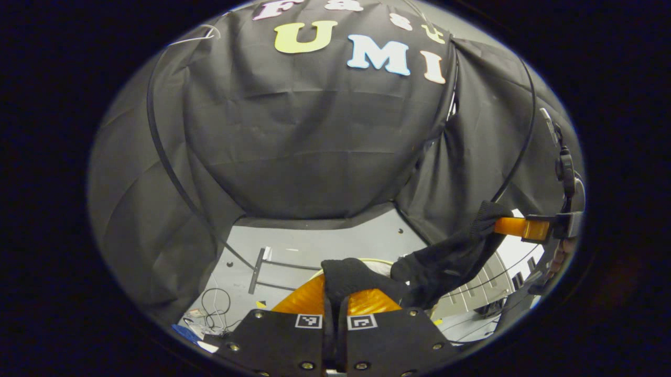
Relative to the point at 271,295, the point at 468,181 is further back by 0.229 m.
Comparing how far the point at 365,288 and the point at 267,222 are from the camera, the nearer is the point at 365,288.
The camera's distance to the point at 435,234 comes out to 1.031 m.
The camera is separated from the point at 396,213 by 1.253 m.
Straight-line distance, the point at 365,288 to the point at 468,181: 1.227 m.
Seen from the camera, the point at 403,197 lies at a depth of 1.262 m.
